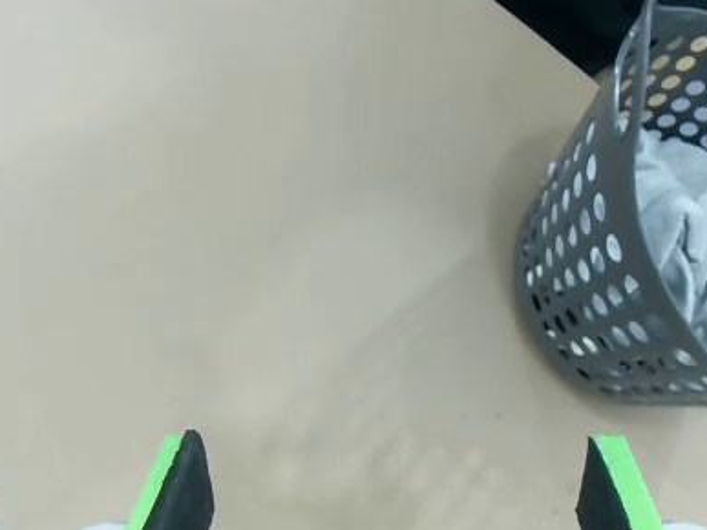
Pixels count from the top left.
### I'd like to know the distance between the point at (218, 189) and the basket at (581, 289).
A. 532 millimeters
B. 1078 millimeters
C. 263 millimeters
C

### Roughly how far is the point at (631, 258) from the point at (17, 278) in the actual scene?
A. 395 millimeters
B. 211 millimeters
A

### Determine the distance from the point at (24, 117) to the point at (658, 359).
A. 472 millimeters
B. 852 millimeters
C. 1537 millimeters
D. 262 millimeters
A

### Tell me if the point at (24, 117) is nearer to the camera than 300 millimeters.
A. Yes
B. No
B

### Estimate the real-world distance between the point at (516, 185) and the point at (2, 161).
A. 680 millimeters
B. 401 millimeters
B

